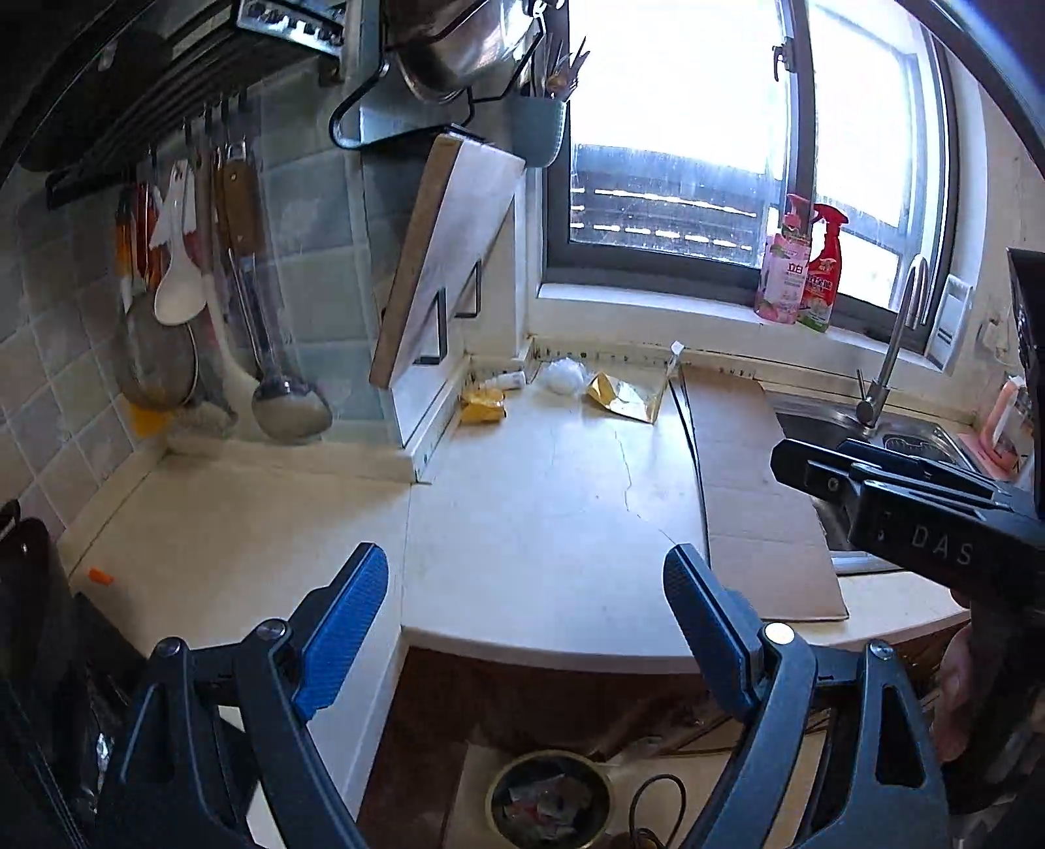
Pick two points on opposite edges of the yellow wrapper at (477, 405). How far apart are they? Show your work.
Real size ~ 5.7 cm
Edge pixels: (462, 405), (503, 405)
Size in pixels = 503 - 462 = 41 px
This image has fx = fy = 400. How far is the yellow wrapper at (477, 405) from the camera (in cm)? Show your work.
Depth = focal length * real size / size in pixels = 400 * 5.7 / 41 = 55.6 cm
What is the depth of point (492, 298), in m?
0.595
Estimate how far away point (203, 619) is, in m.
0.288
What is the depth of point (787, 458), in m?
0.141
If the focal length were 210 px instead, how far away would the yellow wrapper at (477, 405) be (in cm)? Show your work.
Depth = focal length * real size / size in pixels = 210 * 5.7 / 41 = 29.2 cm
